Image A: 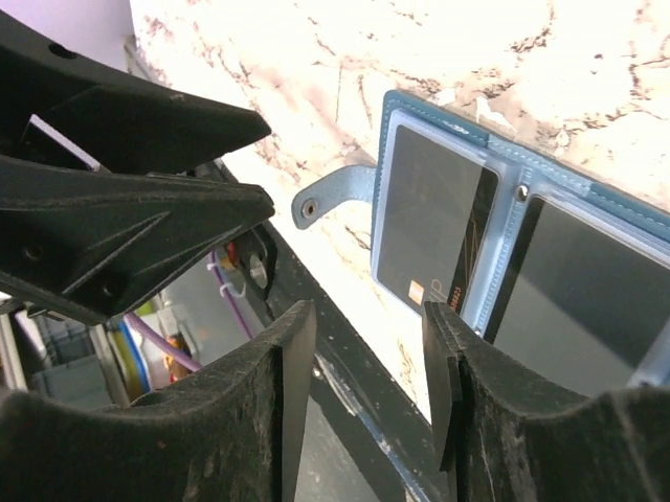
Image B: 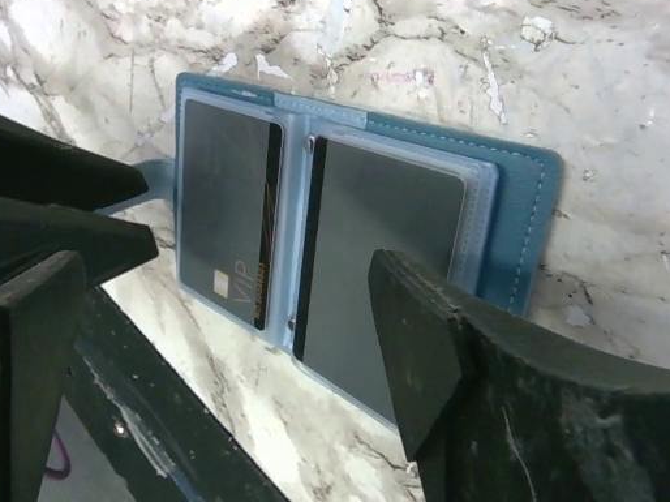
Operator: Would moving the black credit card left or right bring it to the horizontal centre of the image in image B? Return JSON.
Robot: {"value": "right"}
